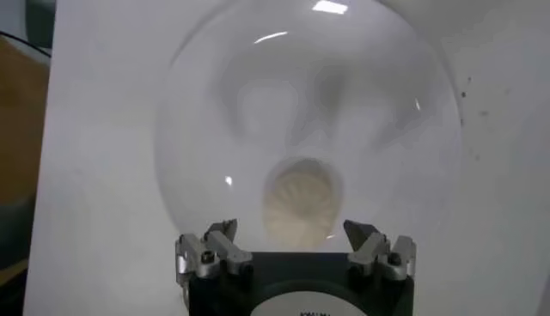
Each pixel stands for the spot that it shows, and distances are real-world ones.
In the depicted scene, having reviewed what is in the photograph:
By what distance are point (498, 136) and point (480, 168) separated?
0.041 m

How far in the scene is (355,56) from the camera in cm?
29.3

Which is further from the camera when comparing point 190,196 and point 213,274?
point 190,196

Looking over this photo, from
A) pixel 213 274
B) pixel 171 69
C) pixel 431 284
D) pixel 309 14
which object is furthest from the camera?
pixel 431 284

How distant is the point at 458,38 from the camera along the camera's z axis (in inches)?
11.85

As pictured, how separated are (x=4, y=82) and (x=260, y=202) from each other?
1.266 metres

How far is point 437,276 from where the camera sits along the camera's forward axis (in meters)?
0.332

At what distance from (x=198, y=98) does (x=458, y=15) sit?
0.291 m

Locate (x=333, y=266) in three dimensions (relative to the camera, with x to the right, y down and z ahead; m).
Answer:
(0.030, 0.058, 0.152)

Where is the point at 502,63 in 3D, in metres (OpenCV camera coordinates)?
(0.244, -0.105, 0.304)

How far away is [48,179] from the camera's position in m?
0.317

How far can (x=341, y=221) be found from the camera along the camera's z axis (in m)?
0.321

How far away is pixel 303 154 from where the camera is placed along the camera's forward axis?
0.312 metres

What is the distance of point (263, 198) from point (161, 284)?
0.161m

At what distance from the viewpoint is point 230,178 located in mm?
314

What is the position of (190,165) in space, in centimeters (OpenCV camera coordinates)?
(-9.6, 0.7, 30.7)

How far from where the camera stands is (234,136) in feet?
1.009

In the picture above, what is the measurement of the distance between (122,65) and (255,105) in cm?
15.2

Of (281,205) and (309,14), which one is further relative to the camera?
(281,205)

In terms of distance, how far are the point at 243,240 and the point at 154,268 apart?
0.369 ft

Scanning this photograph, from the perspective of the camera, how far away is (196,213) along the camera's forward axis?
1.027ft

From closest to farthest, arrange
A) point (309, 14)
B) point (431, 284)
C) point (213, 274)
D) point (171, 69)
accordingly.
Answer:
1. point (213, 274)
2. point (309, 14)
3. point (171, 69)
4. point (431, 284)
